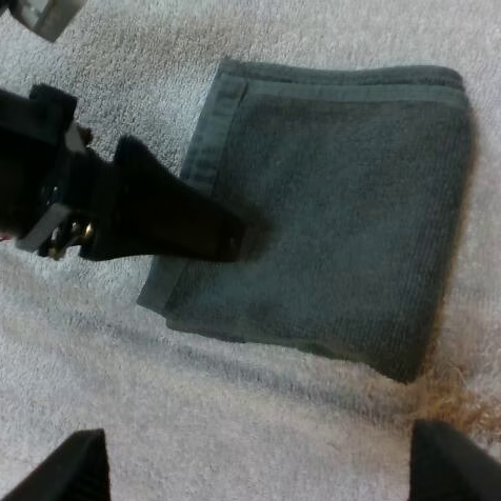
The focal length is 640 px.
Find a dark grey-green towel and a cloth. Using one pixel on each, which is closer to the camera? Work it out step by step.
Dark grey-green towel: at (342, 165), depth ≈ 34.7 cm
Cloth: at (12, 349), depth ≈ 39.9 cm
Comparison: 34.7 < 39.9
Closer to the camera: dark grey-green towel
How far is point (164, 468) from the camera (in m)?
0.355
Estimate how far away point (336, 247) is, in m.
0.341
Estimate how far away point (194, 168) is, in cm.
37.6
